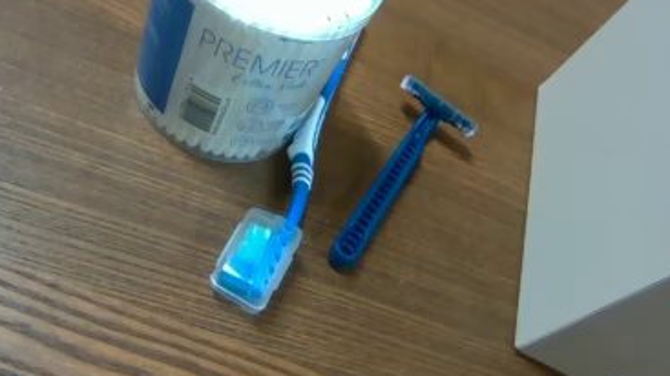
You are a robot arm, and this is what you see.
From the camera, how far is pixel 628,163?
Roughly 243 mm from the viewpoint.
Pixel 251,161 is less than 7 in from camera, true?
No
